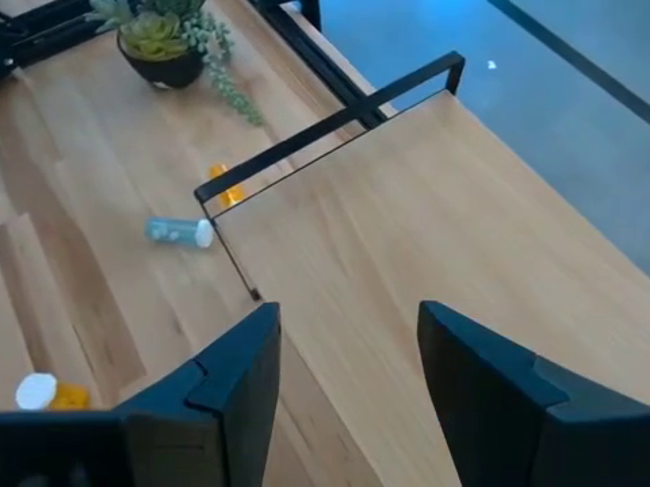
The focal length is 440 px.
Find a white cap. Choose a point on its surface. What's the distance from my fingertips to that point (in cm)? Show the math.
Where the fingertips would meet: pixel (356, 319), depth ≈ 10.9 cm
White cap: pixel (37, 390), depth ≈ 32.8 cm
Forward = object depth − fingertip depth = 32.8 − 10.9 = 21.9 cm
Right of the fingertips ≈ -22.0 cm
Down from the fingertips ≈ 9.2 cm
Straight-line distance = √(forward² + right² + down²) = √(21.9² + (-22.0)² + 9.2²) = 32.4 cm
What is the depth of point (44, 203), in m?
0.473
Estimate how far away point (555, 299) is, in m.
0.256
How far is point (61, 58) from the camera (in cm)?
57.0
